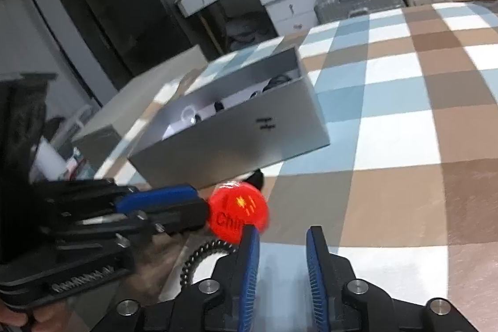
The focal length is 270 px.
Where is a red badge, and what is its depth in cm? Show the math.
Location: (236, 203)
Endpoints: (209, 224), (264, 197)
Apparent span = sqrt((264 - 209)^2 + (224 - 197)^2) = 61 px
True span: about 4.2 cm
Depth = focal length * true span / apparent span = 270 * 4.2 / 61 = 18.6 cm
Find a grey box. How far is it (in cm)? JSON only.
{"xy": [280, 124], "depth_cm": 21.3}
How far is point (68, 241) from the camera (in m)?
0.107
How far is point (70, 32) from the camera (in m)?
2.071
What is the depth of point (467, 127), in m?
0.174
